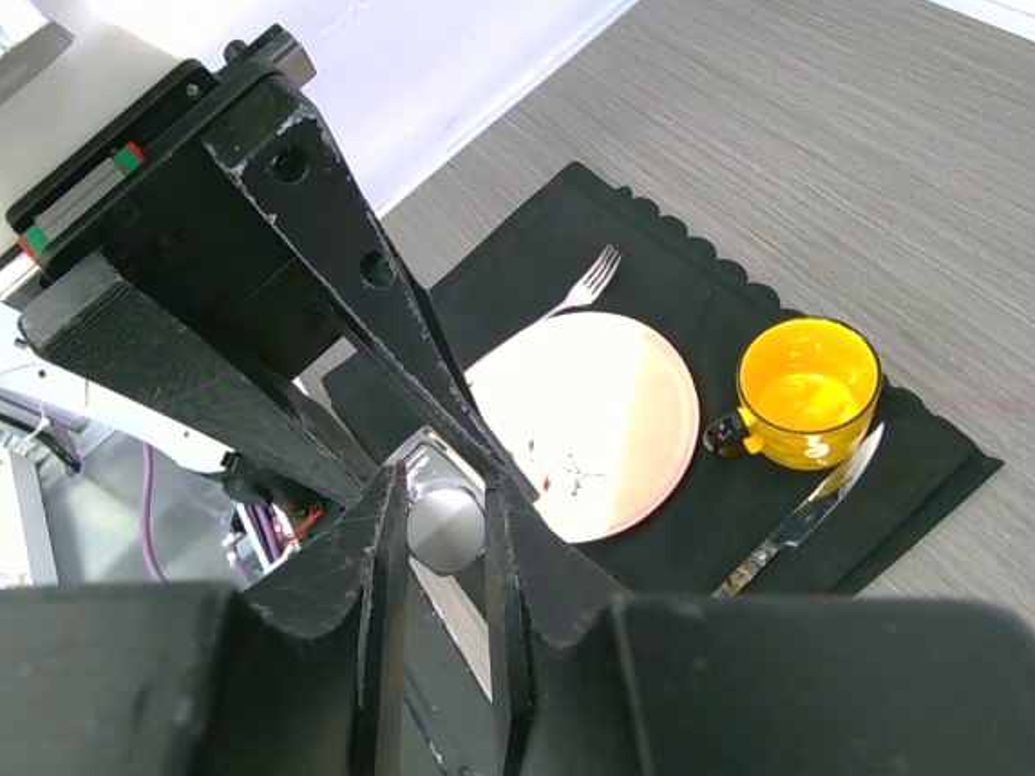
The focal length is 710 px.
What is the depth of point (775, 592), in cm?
49.7
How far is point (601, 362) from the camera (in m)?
0.622
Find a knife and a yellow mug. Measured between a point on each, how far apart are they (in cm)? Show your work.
Knife: at (842, 482), depth ≈ 50.8 cm
Yellow mug: at (809, 378), depth ≈ 53.7 cm
Gap in the image plane ≈ 7.6 cm
Depth gap = 53.7 - 50.8 = 2.9 cm
Distance = sqrt(gap in the image plane^2 + depth gap^2) = sqrt(7.6^2 + 2.9^2) = 8.1 cm
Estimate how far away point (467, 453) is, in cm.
18.6
